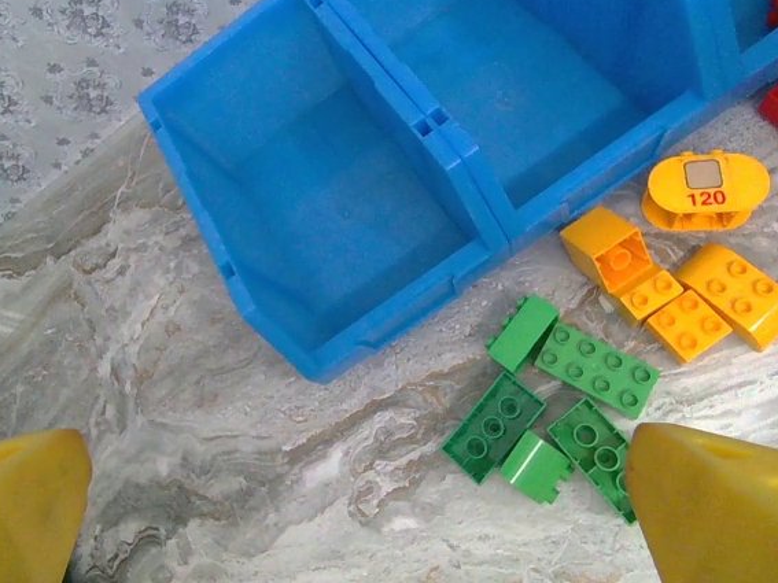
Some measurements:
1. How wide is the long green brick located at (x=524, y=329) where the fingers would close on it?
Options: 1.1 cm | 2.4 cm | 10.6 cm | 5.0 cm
2.4 cm
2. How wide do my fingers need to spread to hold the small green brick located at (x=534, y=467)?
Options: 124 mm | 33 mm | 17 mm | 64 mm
33 mm
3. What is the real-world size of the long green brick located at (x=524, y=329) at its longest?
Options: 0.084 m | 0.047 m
0.047 m
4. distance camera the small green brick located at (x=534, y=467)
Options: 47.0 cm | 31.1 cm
31.1 cm
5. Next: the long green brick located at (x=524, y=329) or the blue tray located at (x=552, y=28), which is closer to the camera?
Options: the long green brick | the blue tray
the long green brick
